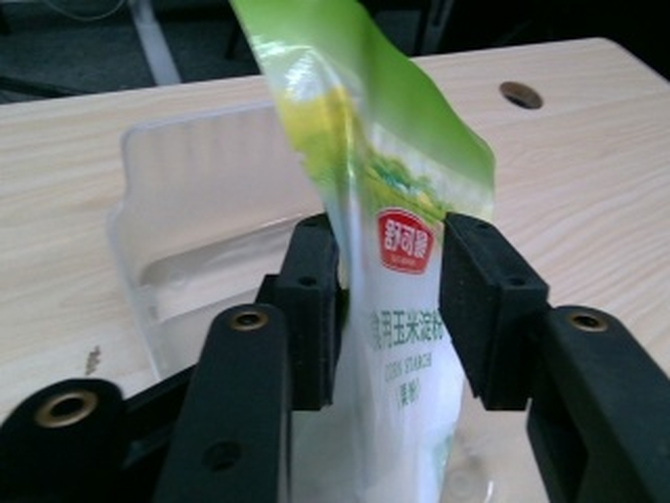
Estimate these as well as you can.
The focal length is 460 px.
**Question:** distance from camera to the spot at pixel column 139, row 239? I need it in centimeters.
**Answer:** I'd estimate 26.0cm.

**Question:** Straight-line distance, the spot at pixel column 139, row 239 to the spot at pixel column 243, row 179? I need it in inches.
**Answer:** Close to 2.7in.

